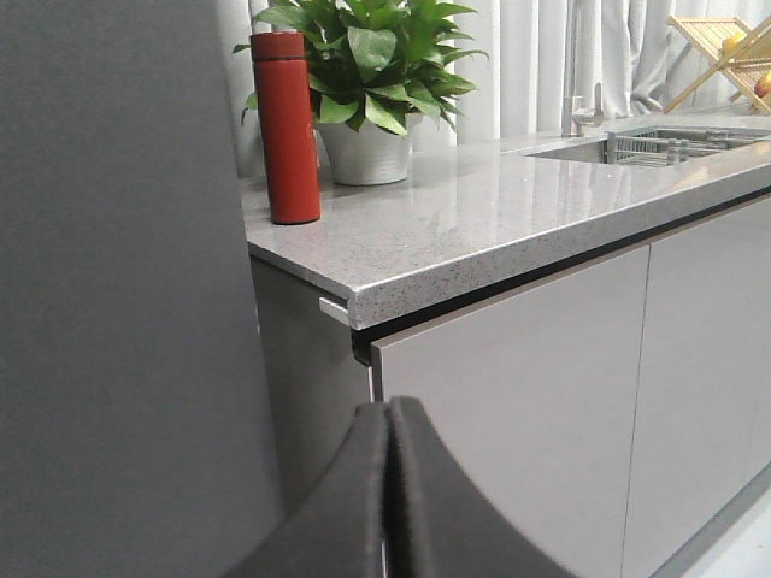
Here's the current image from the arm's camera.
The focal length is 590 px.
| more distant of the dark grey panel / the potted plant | the potted plant |
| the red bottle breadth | 67 mm |
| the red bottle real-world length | 247 mm |
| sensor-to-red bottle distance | 775 mm |
